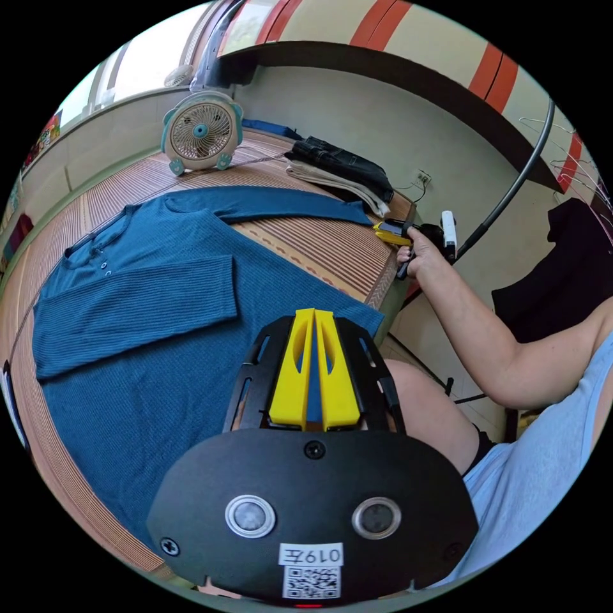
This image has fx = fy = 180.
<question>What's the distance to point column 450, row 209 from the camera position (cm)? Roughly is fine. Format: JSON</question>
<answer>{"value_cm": 91}</answer>
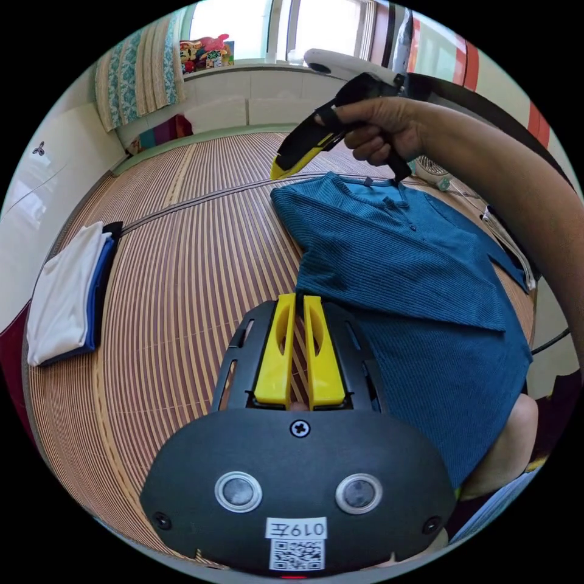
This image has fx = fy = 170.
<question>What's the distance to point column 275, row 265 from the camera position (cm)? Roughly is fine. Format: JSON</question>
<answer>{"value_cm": 25}</answer>
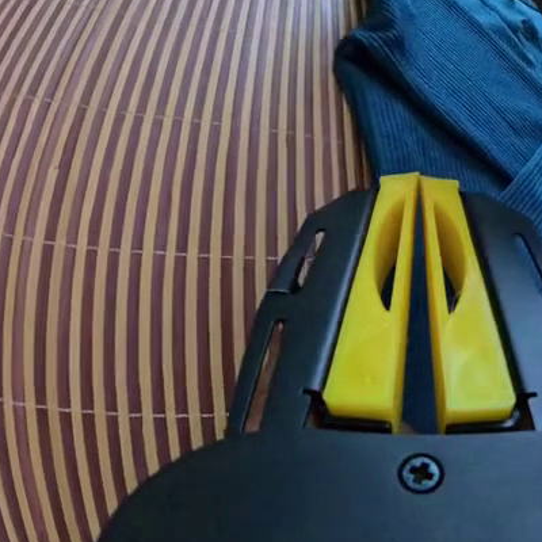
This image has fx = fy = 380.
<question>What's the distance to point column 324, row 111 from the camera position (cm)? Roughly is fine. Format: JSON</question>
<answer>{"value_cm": 25}</answer>
